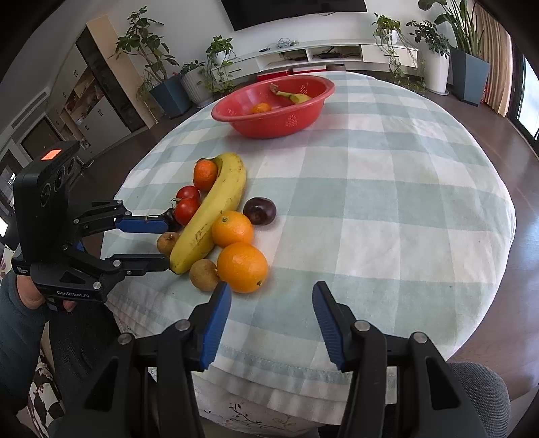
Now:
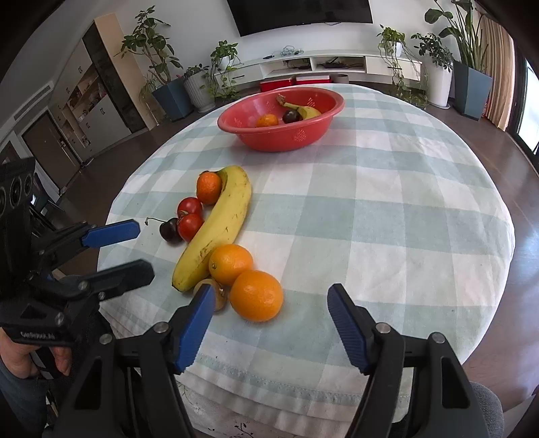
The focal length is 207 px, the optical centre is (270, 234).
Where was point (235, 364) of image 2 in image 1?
[229, 343]
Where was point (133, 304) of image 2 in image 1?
[134, 290]
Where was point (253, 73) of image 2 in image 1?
[249, 66]
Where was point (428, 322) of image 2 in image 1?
[425, 299]
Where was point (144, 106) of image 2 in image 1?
[142, 105]
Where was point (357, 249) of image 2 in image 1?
[349, 226]
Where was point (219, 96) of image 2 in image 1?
[217, 91]
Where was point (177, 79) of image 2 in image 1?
[174, 76]
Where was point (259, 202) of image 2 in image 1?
[253, 186]
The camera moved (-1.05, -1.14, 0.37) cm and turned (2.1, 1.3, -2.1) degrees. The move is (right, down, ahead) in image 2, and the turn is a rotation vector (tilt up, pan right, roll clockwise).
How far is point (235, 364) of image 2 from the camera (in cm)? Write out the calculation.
Match in image 1: (229, 343)
Lens distortion: too large to triangulate
Depth ≈ 13.3 cm
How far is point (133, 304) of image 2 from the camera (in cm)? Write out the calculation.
Match in image 1: (134, 290)
Lens distortion: too large to triangulate
Depth ≈ 18.5 cm
